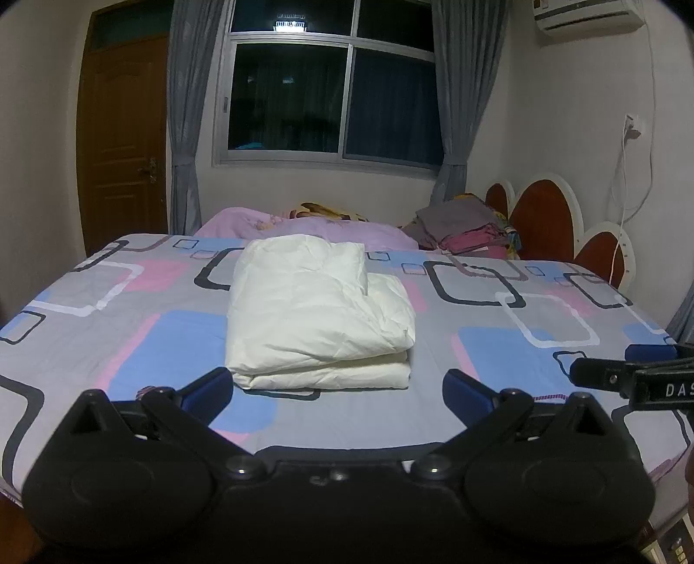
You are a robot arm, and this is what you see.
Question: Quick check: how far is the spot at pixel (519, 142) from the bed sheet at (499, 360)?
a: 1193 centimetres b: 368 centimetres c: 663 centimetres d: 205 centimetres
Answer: d

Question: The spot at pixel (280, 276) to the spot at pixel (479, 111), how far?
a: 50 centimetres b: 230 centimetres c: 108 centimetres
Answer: b

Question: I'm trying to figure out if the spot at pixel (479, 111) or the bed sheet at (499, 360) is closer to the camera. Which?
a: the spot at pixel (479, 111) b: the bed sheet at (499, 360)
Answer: b

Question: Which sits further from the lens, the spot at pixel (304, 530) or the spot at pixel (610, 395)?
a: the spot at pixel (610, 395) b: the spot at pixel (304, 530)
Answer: a

